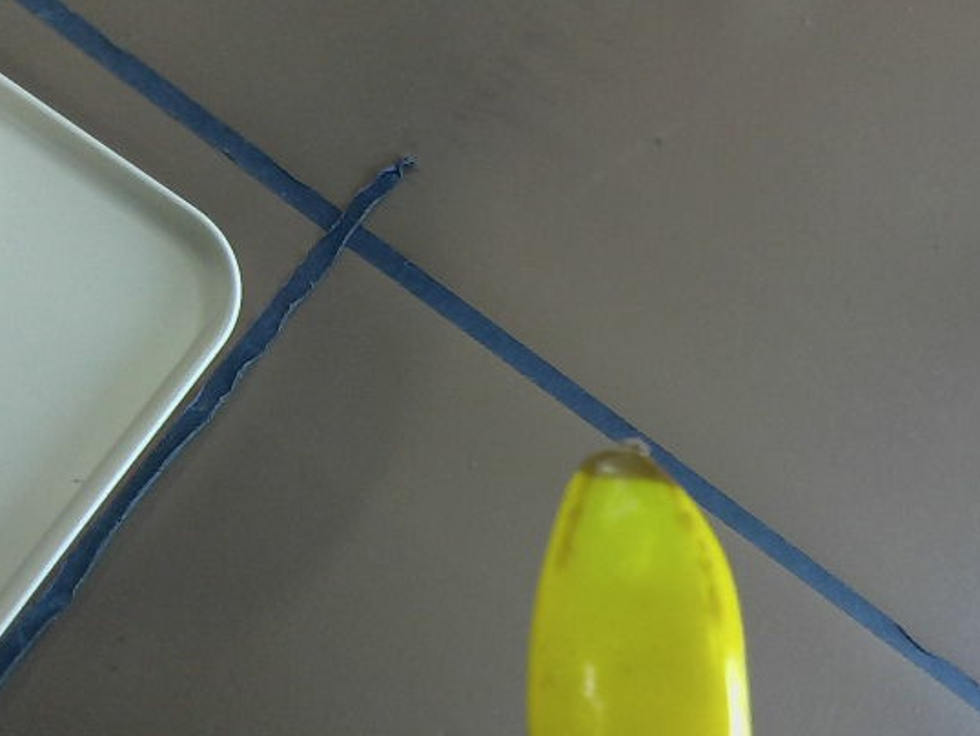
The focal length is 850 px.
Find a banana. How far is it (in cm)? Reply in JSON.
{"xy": [638, 687], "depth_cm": 13.5}
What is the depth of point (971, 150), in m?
0.40
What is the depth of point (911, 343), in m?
0.39
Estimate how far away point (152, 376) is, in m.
0.30
